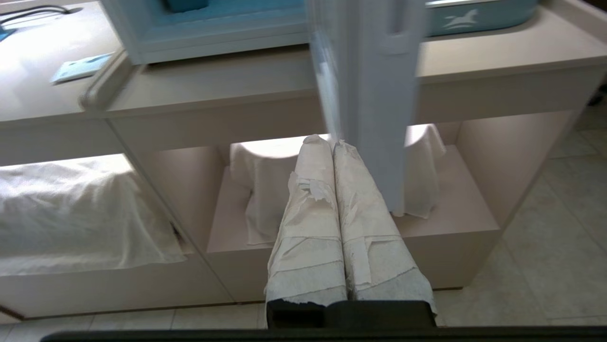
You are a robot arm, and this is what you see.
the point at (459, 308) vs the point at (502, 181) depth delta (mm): 278
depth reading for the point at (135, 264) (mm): 879
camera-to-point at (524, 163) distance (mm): 700
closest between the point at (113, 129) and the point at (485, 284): point at (113, 129)
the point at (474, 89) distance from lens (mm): 502
